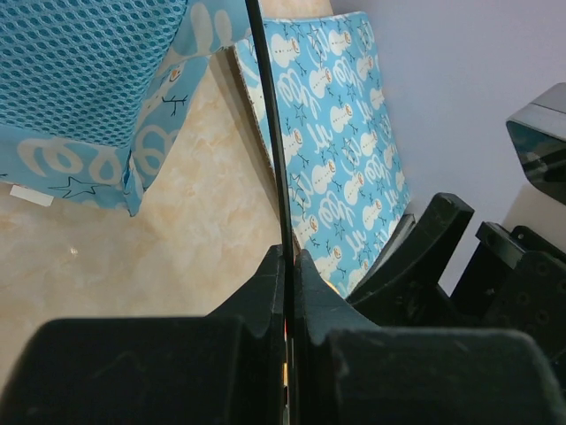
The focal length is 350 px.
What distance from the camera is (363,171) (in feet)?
1.612

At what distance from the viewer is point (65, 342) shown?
3.3 cm

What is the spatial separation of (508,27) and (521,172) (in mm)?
206

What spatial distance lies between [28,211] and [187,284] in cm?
12.0

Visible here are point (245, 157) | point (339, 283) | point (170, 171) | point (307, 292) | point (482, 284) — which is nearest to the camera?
point (307, 292)

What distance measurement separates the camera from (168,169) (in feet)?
0.898

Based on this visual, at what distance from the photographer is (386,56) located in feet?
1.815

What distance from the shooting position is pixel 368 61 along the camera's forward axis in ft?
1.771

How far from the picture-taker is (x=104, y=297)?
0.229 m

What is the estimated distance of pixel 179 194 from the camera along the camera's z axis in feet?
0.915

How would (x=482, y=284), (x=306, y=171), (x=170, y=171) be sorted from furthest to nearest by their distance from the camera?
(x=306, y=171), (x=170, y=171), (x=482, y=284)

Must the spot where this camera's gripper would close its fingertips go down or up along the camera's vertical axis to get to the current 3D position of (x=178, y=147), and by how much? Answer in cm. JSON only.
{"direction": "up", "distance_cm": 7.3}

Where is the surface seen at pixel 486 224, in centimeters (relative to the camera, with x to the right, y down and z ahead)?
(9.8, 0.6, 16.9)

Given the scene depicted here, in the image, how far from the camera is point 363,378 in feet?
0.099

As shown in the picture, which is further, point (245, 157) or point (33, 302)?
point (245, 157)

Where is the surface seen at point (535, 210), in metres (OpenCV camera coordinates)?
(0.111, -0.001, 0.153)

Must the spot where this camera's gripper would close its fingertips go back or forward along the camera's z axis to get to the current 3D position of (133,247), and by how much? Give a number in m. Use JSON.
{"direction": "forward", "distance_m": 0.098}

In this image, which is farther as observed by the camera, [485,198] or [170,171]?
[485,198]

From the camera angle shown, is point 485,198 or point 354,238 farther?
point 485,198

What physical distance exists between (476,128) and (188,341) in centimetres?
59.7

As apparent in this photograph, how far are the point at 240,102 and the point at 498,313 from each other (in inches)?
11.09

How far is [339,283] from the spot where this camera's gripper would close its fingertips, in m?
0.280

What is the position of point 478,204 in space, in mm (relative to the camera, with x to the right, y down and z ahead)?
(322, -14, 581)

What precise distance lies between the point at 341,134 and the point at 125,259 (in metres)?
0.317

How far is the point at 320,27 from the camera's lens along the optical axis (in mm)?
439

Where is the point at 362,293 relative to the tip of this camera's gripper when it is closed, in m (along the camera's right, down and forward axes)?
(0.038, 0.023, 0.030)

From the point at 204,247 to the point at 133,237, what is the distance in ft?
0.204
